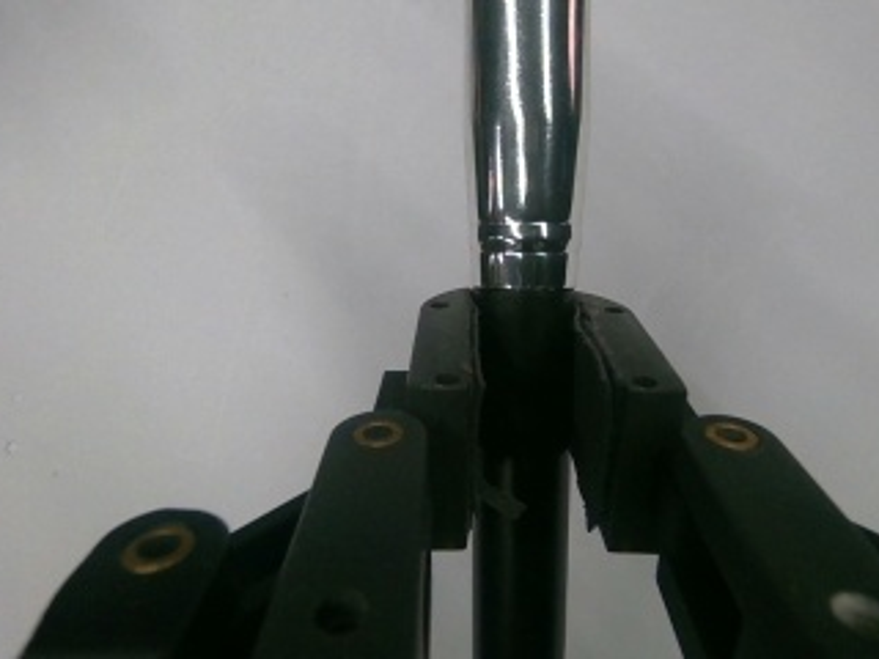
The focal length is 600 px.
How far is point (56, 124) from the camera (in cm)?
21.2
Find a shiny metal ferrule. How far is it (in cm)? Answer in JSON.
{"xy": [526, 31], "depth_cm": 7.8}
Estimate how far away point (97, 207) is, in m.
0.198
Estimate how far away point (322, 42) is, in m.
0.215
